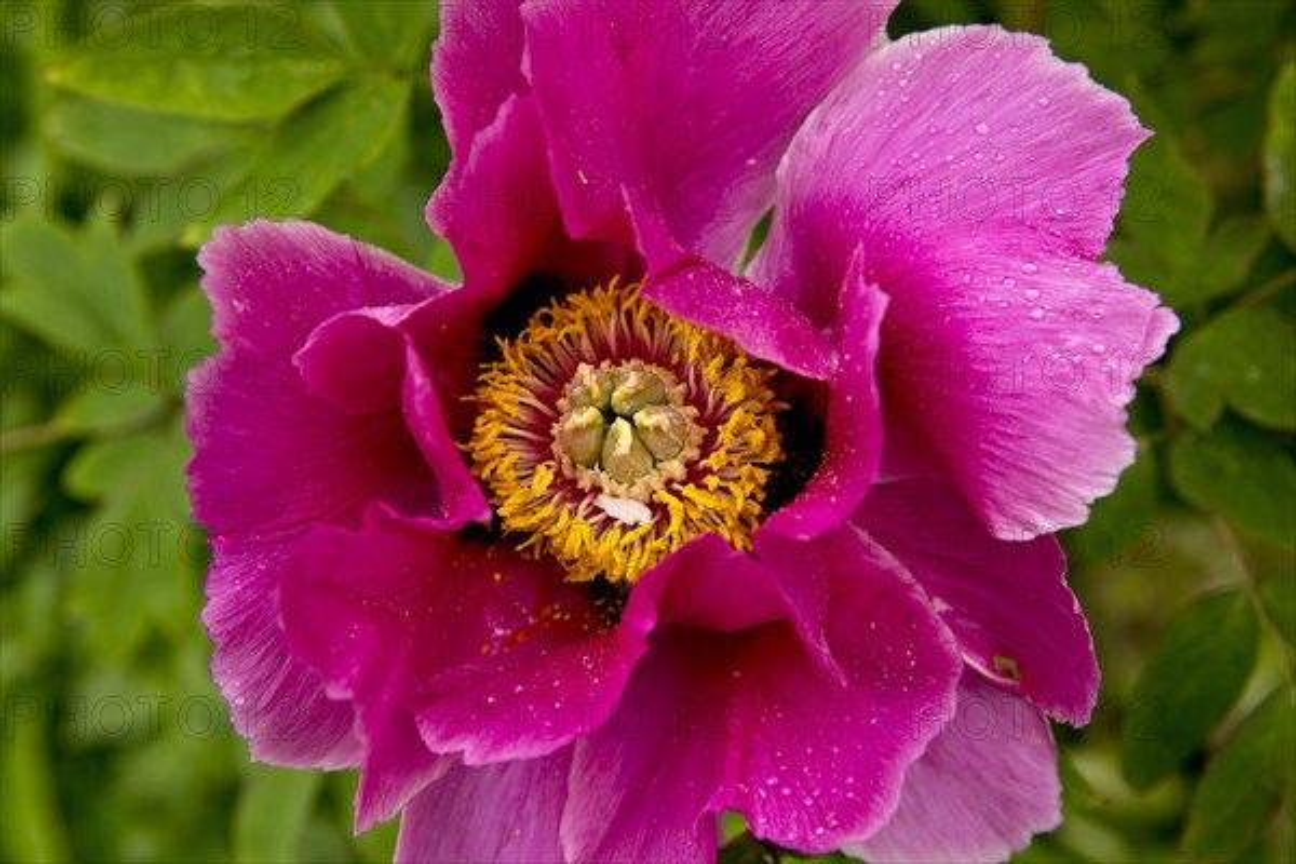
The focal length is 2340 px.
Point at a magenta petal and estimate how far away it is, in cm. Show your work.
Position in the image: (767, 724)
Endpoints: (564, 837), (945, 629)
Size in the image = √((945 − 564)² + (837 − 629)²) = 434 px
True size ≈ 6.2 cm
Depth = focal length × true size ÷ size in the image = 2340 × 6.2 ÷ 434 = 33.4 cm
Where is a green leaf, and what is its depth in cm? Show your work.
Position in the image: (316, 152)
Endpoints: (186, 240), (407, 83)
Size in the image = √((407 − 186)² + (240 − 83)²) = 271 px
True size ≈ 4.8 cm
Depth = focal length × true size ÷ size in the image = 2340 × 4.8 ÷ 271 = 41.4 cm
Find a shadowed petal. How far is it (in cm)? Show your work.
Position in the image: (992, 595)
Endpoints: (884, 484), (1096, 700)
Size in the image = √((1096 − 884)² + (700 − 484)²) = 303 px
True size ≈ 4.4 cm
Depth = focal length × true size ÷ size in the image = 2340 × 4.4 ÷ 303 = 34.0 cm
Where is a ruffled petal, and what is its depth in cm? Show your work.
Position in the image: (288, 465)
Endpoints: (271, 759), (297, 223)
Size in the image = √((297 − 271)² + (759 − 223)²) = 537 px
True size ≈ 7.8 cm
Depth = focal length × true size ÷ size in the image = 2340 × 7.8 ÷ 537 = 34.0 cm
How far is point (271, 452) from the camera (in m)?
0.338
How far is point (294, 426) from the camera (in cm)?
34.0
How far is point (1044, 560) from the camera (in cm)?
33.4
